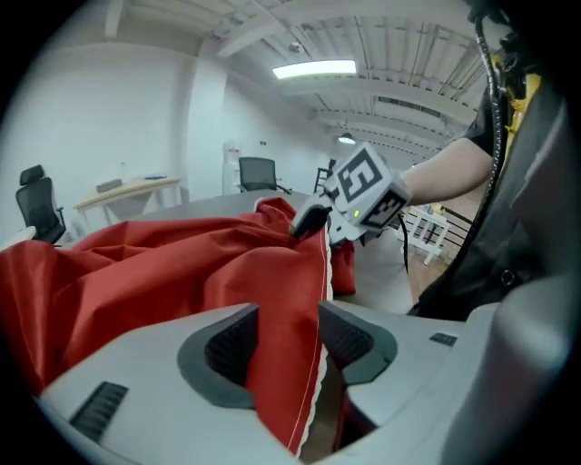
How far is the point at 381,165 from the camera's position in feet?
0.378

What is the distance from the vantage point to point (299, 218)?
0.252 metres

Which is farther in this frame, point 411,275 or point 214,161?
point 214,161

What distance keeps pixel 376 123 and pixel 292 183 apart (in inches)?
127.47

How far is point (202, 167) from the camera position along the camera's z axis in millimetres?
1859

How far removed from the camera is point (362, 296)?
0.208m

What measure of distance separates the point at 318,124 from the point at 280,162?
2.356 m

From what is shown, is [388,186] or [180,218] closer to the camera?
[388,186]

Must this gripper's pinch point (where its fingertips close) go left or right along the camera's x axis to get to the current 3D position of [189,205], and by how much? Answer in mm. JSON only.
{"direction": "left", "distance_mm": 427}

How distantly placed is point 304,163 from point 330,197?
16.322ft

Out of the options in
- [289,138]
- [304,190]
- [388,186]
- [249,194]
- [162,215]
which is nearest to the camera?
[388,186]

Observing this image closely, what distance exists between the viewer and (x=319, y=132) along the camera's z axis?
4.401 meters

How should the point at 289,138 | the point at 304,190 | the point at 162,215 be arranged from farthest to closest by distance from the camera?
the point at 304,190 > the point at 289,138 > the point at 162,215

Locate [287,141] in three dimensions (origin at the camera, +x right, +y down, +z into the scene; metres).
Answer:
(-0.075, -2.564, 3.443)

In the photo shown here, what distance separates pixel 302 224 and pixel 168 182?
4.636 ft

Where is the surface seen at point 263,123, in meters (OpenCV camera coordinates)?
(-0.591, -2.445, 2.593)

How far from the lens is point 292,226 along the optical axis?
0.263 m

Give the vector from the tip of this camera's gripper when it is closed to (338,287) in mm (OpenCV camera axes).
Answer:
(69, 35, 94)

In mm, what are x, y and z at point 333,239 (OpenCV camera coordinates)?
(62, 10, 190)

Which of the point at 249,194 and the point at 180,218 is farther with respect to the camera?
the point at 249,194

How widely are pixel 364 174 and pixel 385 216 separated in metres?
0.055

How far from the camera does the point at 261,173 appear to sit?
1615mm

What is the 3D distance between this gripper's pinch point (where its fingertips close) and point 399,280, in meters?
0.283

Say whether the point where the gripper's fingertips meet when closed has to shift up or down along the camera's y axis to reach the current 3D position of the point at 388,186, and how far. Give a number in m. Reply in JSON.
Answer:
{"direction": "up", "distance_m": 0.097}

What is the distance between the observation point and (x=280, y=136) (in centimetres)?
315.1

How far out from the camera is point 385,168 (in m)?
0.112

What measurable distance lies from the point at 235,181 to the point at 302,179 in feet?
10.150
